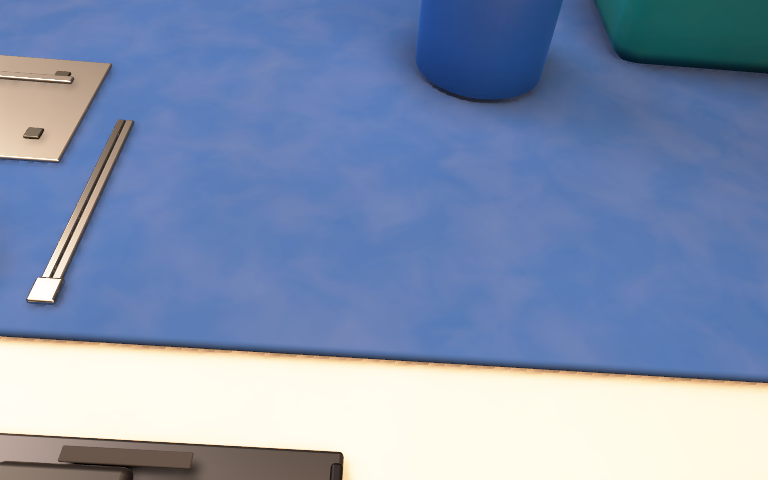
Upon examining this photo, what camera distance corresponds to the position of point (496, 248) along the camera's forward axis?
1.422 feet

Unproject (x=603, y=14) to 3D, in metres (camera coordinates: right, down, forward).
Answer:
(0.201, -0.207, 0.634)

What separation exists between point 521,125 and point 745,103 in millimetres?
201

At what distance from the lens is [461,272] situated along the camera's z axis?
41.7 cm

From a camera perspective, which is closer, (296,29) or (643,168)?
(643,168)

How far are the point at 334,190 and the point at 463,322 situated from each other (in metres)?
0.13

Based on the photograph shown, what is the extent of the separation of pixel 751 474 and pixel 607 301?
0.12 metres

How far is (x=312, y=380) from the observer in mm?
366

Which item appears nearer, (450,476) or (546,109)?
(450,476)

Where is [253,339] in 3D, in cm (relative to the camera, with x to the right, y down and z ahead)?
(-7.0, 5.3, 37.2)

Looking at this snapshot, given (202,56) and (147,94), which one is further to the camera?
(202,56)

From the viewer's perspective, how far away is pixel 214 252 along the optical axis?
1.357 feet

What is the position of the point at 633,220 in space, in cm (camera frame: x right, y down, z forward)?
(16.6, -1.3, 46.1)

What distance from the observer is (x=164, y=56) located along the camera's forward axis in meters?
0.56

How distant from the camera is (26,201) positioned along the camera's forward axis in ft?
1.42

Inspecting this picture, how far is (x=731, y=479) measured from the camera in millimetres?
345

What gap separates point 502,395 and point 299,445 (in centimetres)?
11.0

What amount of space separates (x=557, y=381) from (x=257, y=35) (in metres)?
0.39

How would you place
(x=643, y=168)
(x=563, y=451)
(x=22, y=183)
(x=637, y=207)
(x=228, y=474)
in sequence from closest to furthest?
(x=228, y=474) < (x=563, y=451) < (x=22, y=183) < (x=637, y=207) < (x=643, y=168)

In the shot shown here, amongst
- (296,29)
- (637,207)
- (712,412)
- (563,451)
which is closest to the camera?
(563,451)

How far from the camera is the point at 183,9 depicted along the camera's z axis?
0.61 metres

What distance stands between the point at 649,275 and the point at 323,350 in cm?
20.7

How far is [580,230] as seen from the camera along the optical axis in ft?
1.48
